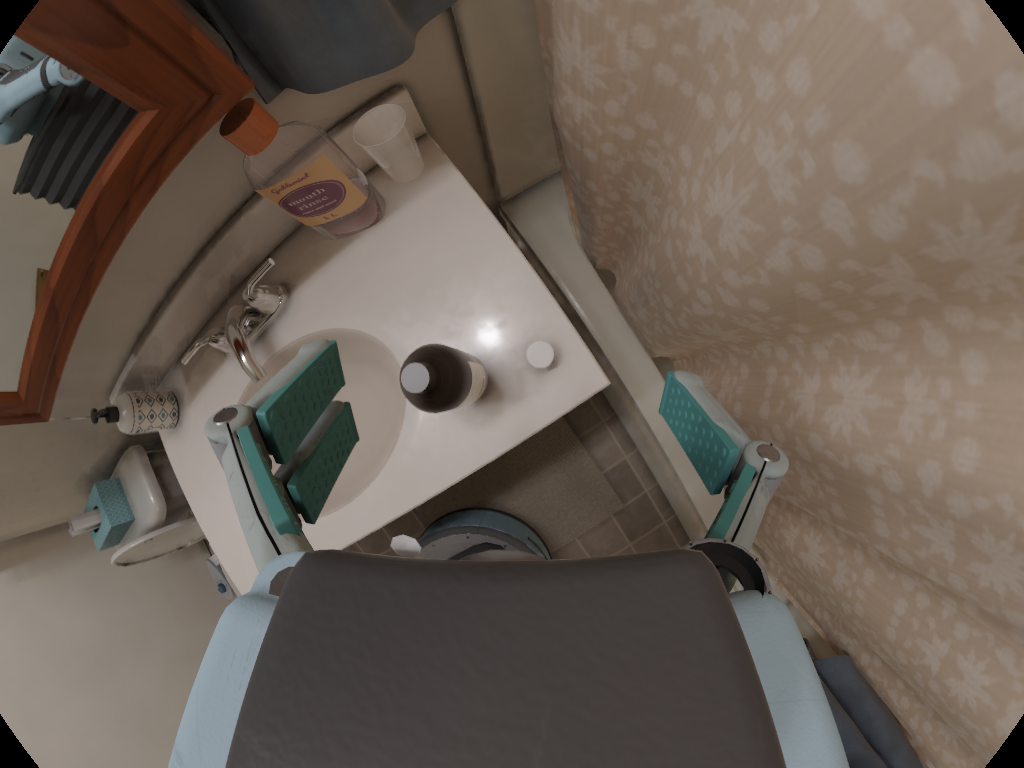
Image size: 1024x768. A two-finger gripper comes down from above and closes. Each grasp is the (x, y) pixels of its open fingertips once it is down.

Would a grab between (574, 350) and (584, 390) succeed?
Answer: No

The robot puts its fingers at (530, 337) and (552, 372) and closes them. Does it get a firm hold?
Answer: Yes

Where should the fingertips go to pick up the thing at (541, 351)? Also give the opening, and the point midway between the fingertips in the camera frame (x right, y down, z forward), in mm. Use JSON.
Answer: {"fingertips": [[519, 356], [559, 355]], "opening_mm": 50, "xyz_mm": [34, -35, 453]}

